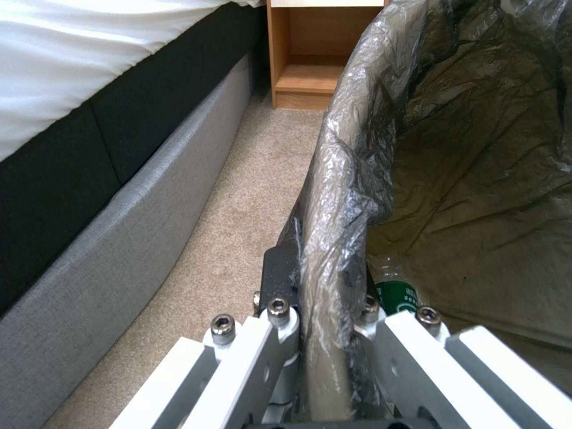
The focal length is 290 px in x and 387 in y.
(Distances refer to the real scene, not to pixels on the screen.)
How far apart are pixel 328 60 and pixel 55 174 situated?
99.9 cm

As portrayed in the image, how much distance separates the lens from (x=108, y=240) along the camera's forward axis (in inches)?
17.55

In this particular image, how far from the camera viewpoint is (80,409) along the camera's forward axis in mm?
441

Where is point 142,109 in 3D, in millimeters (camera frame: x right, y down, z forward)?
(-253, -143, 514)

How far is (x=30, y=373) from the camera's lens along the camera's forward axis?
374 mm

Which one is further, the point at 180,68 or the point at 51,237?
the point at 180,68

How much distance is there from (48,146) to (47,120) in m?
0.025

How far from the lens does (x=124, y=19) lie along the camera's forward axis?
434 mm

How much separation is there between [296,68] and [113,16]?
796 mm

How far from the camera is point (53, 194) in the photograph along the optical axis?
38.1 centimetres

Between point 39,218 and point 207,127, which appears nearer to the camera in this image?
point 39,218

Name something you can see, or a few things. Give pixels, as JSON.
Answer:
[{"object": "small bottle", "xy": [396, 295]}]

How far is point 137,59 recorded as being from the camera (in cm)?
48.8

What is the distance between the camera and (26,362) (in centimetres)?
36.6

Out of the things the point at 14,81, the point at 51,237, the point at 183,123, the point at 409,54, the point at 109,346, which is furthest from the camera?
the point at 183,123

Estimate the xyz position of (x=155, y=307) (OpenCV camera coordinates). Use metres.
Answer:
(-0.248, 0.130, 0.552)

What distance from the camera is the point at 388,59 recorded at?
142 millimetres

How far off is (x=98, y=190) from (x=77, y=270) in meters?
0.096
